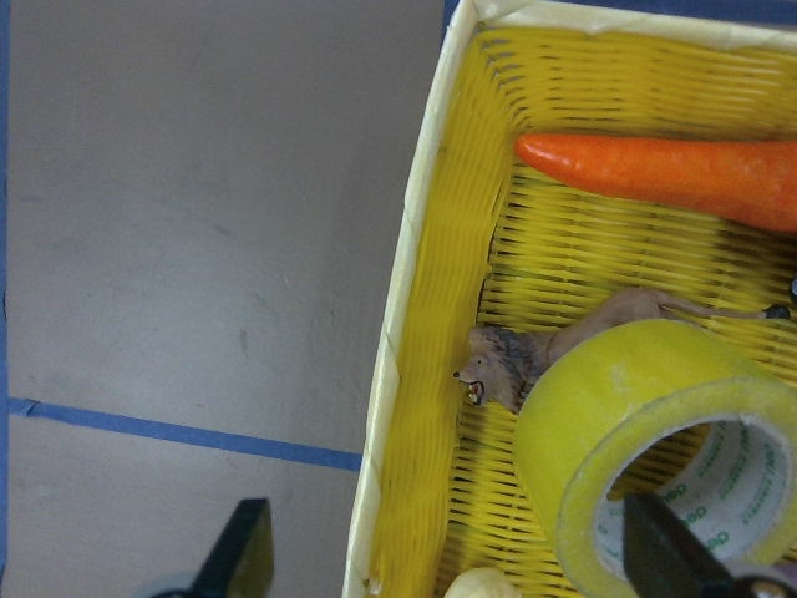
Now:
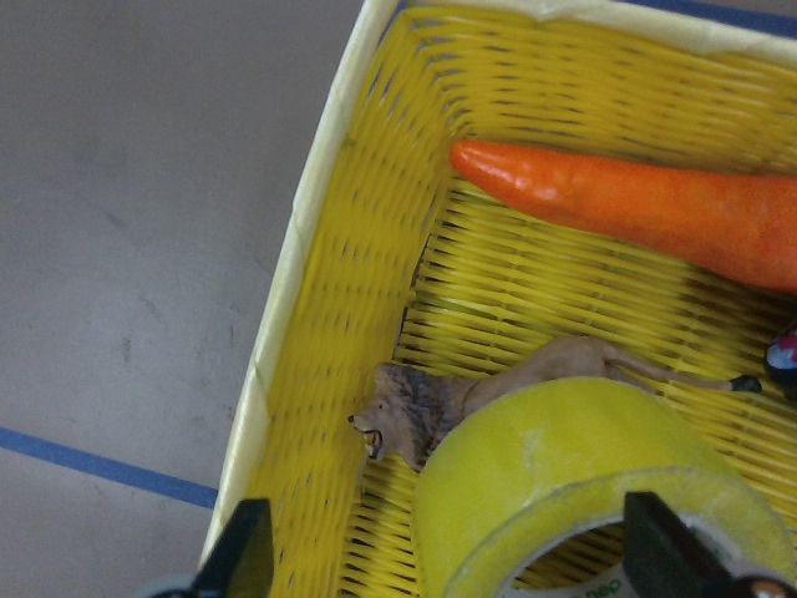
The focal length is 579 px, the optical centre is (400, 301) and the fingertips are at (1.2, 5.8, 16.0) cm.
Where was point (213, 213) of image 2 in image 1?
[307, 215]
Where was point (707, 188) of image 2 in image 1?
[735, 156]
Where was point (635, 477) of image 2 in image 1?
[706, 389]
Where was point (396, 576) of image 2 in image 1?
[495, 504]
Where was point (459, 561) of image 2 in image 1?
[575, 468]
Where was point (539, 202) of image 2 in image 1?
[596, 180]
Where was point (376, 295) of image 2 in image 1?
[464, 272]
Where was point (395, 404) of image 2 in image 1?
[492, 358]
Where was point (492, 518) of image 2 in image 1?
[597, 433]
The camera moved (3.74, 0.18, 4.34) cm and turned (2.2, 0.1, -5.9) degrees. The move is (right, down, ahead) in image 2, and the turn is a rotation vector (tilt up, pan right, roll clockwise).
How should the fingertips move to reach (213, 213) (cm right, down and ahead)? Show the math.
Match in image 1: (307, 215)
Lens distortion: small
Without the rotation = (307, 215) rotated by (-2.2, -0.1, 5.9) degrees = (315, 228)
Parallax in x = 315 - 213 = 102 px
Pixels from centre = 315 - 400 = -85 px
Depth = (focal length × move right - pixels from centre × move ahead) / parallax = (579 × 3.74 - (-85) × 4.34) / 102 = (2165.46 - (-368.9)) / 102 = 2534.36 / 102 = 24.8 cm
Right of the camera = (x - centre x) × depth / focal length = (213 - 400) × 24.8 / 579 = -8.0 cm
Down from the camera = (y - centre y) × depth / focal length = (213 - 301) × 24.8 / 579 = -3.8 cm
From the fingertips = (right, down, depth) - fingertips = (-8.0, -3.8, 24.8) - (1.2, 5.8, 16.0) = (-9.2, -9.6, 8.8) cm
Between the fingers? no
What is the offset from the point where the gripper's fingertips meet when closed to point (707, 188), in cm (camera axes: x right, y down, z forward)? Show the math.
Match in image 1: (735, 156)
Lens distortion: small
Without the rotation = (735, 156) rotated by (-2.2, -0.1, 5.9) degrees = (743, 214)
Parallax in x = 743 - 707 = 36 px
Pixels from centre = 743 - 400 = 343 px
Depth = (focal length × move right - pixels from centre × move ahead) / parallax = (579 × 3.74 - 343 × 4.34) / 36 = (2165.46 - 1488.62) / 36 = 676.84 / 36 = 18.8 cm
Right of the camera = (x - centre x) × depth / focal length = (707 - 400) × 18.8 / 579 = 10.0 cm
Down from the camera = (y - centre y) × depth / focal length = (188 - 301) × 18.8 / 579 = -3.7 cm
From the fingertips = (right, down, depth) - fingertips = (10.0, -3.7, 18.8) - (1.2, 5.8, 16.0) = (8.8, -9.5, 2.8) cm
Between the fingers? no
